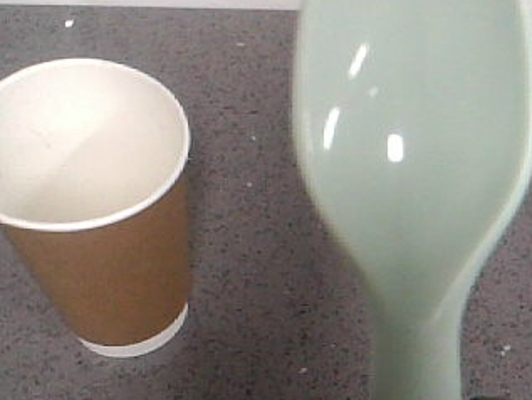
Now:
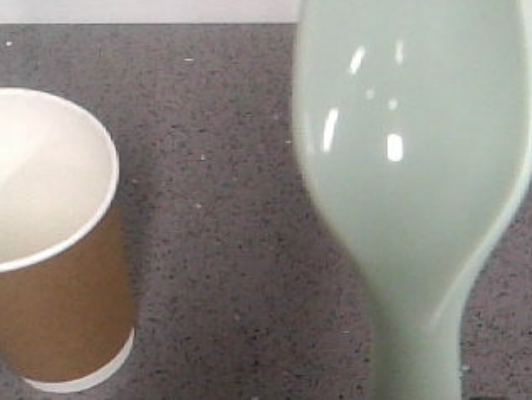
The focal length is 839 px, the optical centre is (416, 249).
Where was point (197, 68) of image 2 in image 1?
[248, 52]
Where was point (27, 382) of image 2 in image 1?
[86, 345]
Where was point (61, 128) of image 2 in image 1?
[132, 99]
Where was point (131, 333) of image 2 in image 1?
[186, 303]
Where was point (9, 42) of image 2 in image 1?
[68, 22]
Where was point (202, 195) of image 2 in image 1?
[253, 174]
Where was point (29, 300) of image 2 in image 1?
[102, 259]
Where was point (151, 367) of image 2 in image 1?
[204, 336]
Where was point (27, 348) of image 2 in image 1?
[93, 309]
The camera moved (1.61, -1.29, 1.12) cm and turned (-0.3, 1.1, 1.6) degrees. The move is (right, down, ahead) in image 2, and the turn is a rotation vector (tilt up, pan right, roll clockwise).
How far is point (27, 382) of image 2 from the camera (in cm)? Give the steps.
Same point in image 1: (86, 345)
Lens distortion: small
With the camera's turn undone = (86, 345) rotated by (0.3, -1.1, -1.6) degrees = (70, 351)
Parallax in x = 70 − 27 = 43 px
Pixels from centre = 70 − 416 = -346 px
Depth = (focal length × move right − pixels from centre × move ahead) ÷ parallax = (839 × 1.61 − (-346) × 1.12) ÷ 43 = (1350.79 − (-387.52)) ÷ 43 = 1738.31 ÷ 43 = 40.4 cm
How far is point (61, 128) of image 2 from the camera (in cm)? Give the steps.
Same point in image 1: (132, 99)
Lens distortion: small
With the camera's turn undone = (132, 99) rotated by (0.3, -1.1, -1.6) degrees = (109, 102)
Parallax in x = 109 − 61 = 48 px
Pixels from centre = 109 − 416 = -307 px
Depth = (focal length × move right − pixels from centre × move ahead) ÷ parallax = (839 × 1.61 − (-307) × 1.12) ÷ 48 = (1350.79 − (-343.84)) ÷ 48 = 1694.63 ÷ 48 = 35.3 cm
